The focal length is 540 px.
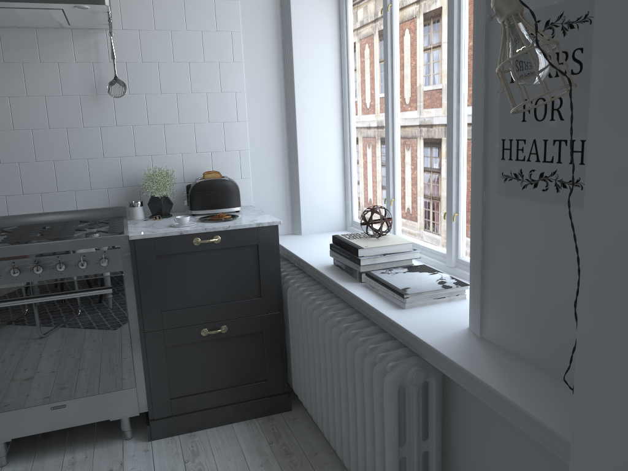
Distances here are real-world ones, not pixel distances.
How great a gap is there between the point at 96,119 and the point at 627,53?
2693mm

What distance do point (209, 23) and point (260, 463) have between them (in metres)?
2.31

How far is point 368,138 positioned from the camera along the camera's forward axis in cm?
309

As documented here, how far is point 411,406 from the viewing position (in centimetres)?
181

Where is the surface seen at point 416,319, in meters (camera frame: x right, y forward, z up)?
(0.34, 1.83, -0.28)

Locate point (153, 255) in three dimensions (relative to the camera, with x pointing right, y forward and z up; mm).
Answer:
(-752, 2539, -93)

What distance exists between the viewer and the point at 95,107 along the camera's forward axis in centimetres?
291

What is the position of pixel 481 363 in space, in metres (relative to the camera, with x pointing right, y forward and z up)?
(0.45, 1.48, -0.35)

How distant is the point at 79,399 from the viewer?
2.54 m

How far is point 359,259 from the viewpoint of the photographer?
88.7 inches

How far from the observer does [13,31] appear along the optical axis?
2729mm

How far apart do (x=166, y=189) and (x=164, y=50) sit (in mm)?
772

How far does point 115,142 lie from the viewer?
2975 millimetres

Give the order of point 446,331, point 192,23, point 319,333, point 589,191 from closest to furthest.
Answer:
point 589,191
point 446,331
point 319,333
point 192,23

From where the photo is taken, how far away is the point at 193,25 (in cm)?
300

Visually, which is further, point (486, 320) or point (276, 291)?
point (276, 291)

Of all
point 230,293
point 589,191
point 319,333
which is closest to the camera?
point 589,191

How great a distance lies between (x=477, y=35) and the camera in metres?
1.53

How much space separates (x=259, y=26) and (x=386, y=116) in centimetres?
97

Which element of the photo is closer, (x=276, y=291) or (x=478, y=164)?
(x=478, y=164)

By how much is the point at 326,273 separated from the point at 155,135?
4.37 ft

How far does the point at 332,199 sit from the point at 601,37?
256cm

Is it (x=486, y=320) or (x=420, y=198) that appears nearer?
(x=486, y=320)
